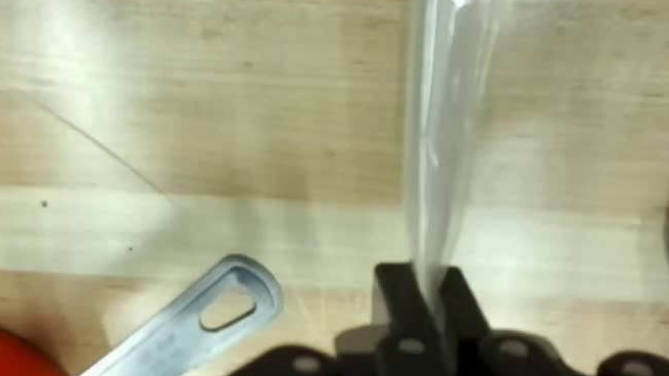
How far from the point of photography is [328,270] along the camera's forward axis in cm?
20.5

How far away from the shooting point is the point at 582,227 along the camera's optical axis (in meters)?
0.20

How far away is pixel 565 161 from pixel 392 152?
0.141 ft

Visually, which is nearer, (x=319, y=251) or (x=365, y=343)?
(x=365, y=343)

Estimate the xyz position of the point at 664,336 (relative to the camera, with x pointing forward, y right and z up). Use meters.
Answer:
(0.215, 0.093, -0.042)

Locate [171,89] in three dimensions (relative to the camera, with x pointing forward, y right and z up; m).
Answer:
(0.183, -0.040, 0.024)

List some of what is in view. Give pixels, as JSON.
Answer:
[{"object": "clear straw", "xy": [446, 78]}]

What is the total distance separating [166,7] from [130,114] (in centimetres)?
2.9

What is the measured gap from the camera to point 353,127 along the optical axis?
0.616 feet

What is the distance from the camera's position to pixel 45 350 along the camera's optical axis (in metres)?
0.22

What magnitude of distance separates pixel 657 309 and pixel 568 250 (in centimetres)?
3.3

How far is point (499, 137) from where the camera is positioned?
18.9 centimetres

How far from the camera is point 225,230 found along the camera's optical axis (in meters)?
0.20

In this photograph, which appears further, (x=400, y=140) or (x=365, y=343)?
(x=400, y=140)

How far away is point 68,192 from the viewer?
19.5 centimetres

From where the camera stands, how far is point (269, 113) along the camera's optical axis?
0.610 ft

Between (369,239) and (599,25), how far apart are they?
0.07 meters
